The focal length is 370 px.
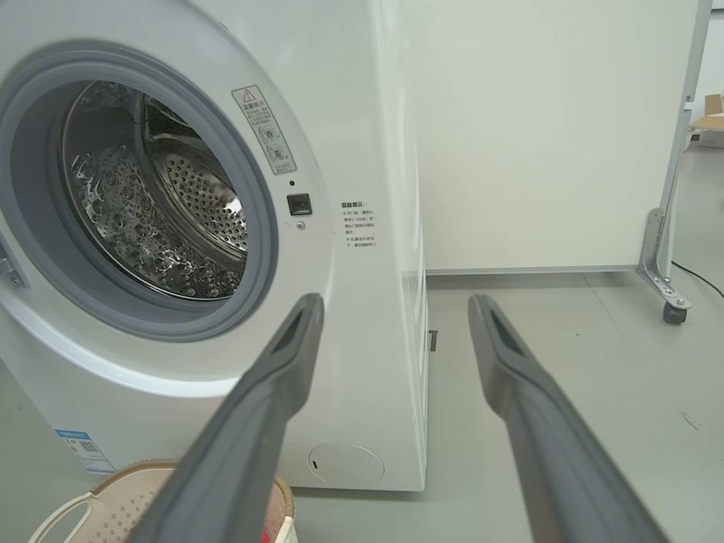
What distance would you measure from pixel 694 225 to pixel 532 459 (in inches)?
71.46

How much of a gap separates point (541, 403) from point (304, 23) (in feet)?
1.083

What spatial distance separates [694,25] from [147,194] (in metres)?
1.173

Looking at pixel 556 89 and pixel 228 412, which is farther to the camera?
pixel 556 89

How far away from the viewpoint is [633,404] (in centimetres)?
64.9

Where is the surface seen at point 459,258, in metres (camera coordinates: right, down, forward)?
(0.276, -0.038, 1.054)

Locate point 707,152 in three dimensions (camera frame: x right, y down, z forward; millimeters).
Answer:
(2336, -814, 2389)

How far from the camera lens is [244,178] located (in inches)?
14.77

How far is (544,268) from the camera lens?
1023 mm

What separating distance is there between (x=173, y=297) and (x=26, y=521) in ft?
1.609

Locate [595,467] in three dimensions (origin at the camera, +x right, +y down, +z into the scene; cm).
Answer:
(3.9, 3.3, 5.6)

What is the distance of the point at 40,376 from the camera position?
53.1 centimetres

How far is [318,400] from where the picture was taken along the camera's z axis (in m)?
0.467

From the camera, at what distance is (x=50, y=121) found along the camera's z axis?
0.435m

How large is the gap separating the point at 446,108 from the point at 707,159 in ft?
7.971

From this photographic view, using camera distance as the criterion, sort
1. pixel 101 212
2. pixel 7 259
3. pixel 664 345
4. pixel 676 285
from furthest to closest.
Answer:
pixel 676 285, pixel 664 345, pixel 101 212, pixel 7 259

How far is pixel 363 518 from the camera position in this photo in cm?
53.4

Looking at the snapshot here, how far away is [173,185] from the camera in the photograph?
76.2 centimetres

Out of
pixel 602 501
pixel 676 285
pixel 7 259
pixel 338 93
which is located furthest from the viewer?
pixel 676 285

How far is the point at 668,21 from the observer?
757 mm

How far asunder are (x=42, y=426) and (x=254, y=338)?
0.717 meters

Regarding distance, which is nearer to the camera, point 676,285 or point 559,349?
point 559,349
